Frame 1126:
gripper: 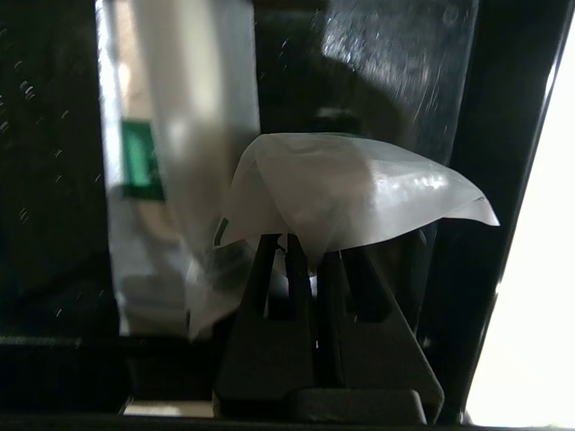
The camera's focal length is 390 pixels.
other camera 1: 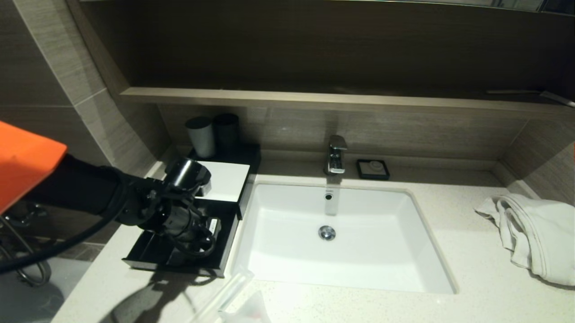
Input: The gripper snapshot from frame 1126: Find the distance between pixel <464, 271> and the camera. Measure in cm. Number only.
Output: 14
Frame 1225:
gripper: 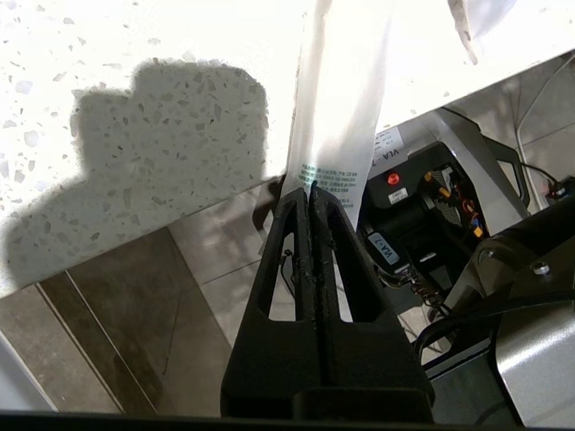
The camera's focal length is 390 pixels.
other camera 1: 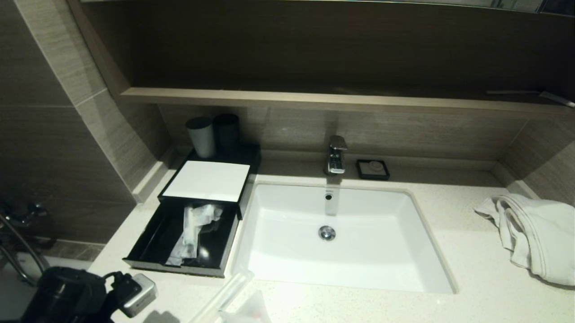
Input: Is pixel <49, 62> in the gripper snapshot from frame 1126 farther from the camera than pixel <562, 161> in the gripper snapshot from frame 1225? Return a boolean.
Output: false
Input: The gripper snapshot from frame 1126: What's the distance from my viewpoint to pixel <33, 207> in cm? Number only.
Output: 14
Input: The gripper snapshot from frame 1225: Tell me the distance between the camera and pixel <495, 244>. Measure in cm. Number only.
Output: 36
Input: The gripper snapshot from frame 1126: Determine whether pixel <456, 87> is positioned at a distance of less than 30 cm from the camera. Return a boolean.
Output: true
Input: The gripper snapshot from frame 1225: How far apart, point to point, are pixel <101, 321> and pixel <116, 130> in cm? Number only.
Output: 45
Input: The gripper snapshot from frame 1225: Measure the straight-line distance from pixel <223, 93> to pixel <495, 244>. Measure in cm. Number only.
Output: 31
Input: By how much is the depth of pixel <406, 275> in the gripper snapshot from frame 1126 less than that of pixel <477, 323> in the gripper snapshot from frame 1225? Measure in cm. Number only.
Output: 8
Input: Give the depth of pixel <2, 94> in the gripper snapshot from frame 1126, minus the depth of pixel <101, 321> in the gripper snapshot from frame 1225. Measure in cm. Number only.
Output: -38
